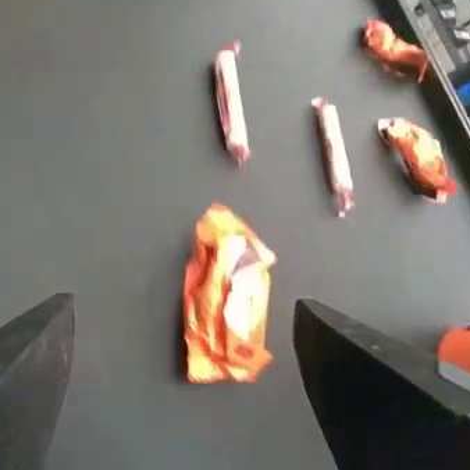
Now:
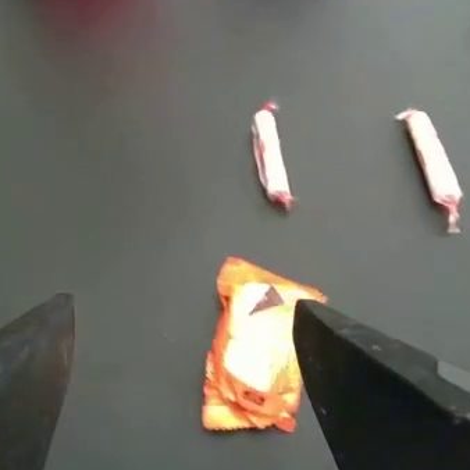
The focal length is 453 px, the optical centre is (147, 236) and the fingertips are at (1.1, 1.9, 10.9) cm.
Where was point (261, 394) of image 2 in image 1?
[251, 348]
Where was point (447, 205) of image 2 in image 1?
[343, 193]
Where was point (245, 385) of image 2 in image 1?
[240, 341]
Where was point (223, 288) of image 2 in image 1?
[205, 234]
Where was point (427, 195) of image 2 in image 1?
[326, 181]
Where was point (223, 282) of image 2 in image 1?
[206, 229]
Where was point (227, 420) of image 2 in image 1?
[207, 371]
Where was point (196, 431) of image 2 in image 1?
[172, 379]
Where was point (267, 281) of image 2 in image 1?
[243, 234]
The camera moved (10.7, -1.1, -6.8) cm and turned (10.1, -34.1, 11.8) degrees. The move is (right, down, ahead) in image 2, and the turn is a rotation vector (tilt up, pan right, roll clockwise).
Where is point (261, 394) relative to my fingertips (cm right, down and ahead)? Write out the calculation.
Same point in image 1: (251, 348)
Lens distortion: small
Without the rotation = (251, 348) rotated by (-10.1, 34.1, -11.8) degrees = (711, 441)
Shift in x = 711 − 261 = 450 px
Pixels from centre = 711 − 147 = 564 px
Depth = (focal length × move right − pixels from centre × move ahead) ÷ shift = (453 × 10.7 − 564 × (-6.8)) ÷ 450 = (4847.1 − (-3835.2)) ÷ 450 = 8682.3 ÷ 450 = 19.3 cm
Right of the camera = (x − centre x) × depth ÷ focal length = (261 − 147) × 19.3 ÷ 453 = 4.9 cm
Down from the camera = (y − centre y) × depth ÷ focal length = (394 − 236) × 19.3 ÷ 453 = 6.7 cm
From the fingertips = (right, down, depth) − fingertips = (4.9, 6.7, 19.3) − (1.1, 1.9, 10.9) = (3.8, 4.8, 8.4) cm
Between the fingers? no
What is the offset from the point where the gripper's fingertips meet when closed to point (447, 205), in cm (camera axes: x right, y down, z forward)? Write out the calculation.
Same point in image 1: (343, 193)
Lens distortion: small
Without the rotation = (343, 193) rotated by (-10.1, 34.1, -11.8) degrees = (828, 167)
Shift in x = 828 − 447 = 381 px
Pixels from centre = 828 − 147 = 681 px
Depth = (focal length × move right − pixels from centre × move ahead) ÷ shift = (453 × 10.7 − 681 × (-6.8)) ÷ 381 = (4847.1 − (-4630.8)) ÷ 381 = 9477.9 ÷ 381 = 24.9 cm
Right of the camera ≈ 16.7 cm
Down from the camera ≈ -1.8 cm
From the fingertips = (right, down, depth) − fingertips = (16.7, -1.8, 24.9) − (1.1, 1.9, 10.9) = (15.6, -3.7, 14.0) cm
Between the fingers? no
